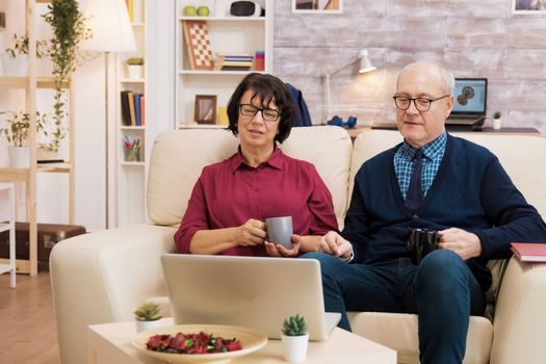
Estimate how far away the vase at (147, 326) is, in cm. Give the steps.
Endpoints: (135, 325), (162, 323)
Physical size: about 5.9 cm
Size in the image = sqrt((162 - 135)^2 + (325 - 323)^2) = 27 px
Focal length: about 910 px
Distance = focal length * physical size / size in the image = 910 * 5.9 / 27 = 198.9 cm
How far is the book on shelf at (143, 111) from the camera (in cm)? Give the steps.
Endpoints: (142, 94), (143, 125)
Physical size: about 22.8 cm
Size in the image = sqrt((143 - 142)^2 + (125 - 94)^2) = 31 px
Distance = focal length * physical size / size in the image = 910 * 22.8 / 31 = 669.3 cm
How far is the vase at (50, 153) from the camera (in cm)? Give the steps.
Endpoints: (37, 158), (61, 158)
Physical size: about 15.2 cm
Size in the image = 61 - 37 = 24 px
Distance = focal length * physical size / size in the image = 910 * 15.2 / 24 = 576.3 cm
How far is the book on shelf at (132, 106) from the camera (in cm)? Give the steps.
Endpoints: (130, 91), (132, 125)
Physical size: about 24.6 cm
Size in the image = sqrt((132 - 130)^2 + (125 - 91)^2) = 34 px
Distance = focal length * physical size / size in the image = 910 * 24.6 / 34 = 658.4 cm
